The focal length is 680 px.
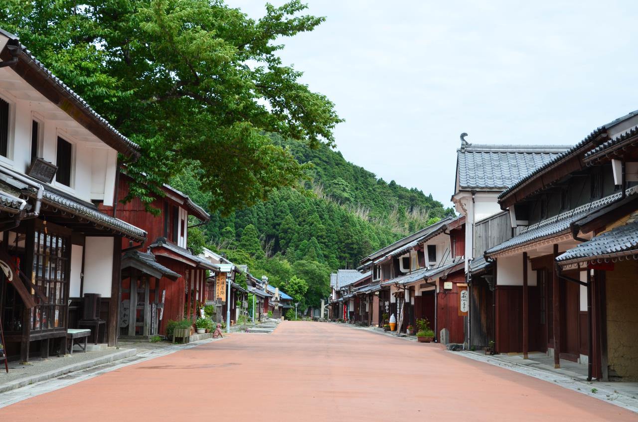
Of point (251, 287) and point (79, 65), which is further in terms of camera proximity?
point (251, 287)

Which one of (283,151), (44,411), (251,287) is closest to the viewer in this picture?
(44,411)

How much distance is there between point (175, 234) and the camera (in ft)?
97.5

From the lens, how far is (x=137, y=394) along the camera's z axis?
9.77m

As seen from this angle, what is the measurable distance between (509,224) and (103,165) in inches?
475

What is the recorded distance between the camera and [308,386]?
10914mm

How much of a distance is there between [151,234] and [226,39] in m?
8.78

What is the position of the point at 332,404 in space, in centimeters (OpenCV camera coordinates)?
(17, 254, 885)

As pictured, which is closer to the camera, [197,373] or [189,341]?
[197,373]

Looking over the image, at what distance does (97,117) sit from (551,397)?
11135 millimetres

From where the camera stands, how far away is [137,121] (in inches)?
798

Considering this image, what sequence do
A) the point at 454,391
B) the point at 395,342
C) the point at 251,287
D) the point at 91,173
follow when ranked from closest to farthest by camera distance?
the point at 454,391 → the point at 91,173 → the point at 395,342 → the point at 251,287

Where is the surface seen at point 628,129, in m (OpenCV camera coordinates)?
(5.84, -1.53, 12.76)

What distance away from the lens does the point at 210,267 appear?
29.5 m

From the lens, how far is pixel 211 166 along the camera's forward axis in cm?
2220

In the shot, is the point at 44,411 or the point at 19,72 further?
the point at 19,72

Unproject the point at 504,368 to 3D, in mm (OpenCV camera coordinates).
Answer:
(4465, 3800, 16281)

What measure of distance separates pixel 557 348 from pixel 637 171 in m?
5.48

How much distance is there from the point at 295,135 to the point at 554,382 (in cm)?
1279

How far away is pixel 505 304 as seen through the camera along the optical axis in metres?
20.6

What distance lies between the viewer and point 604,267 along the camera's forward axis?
12.4 m

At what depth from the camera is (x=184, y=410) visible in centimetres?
821

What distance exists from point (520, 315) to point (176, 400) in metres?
14.2
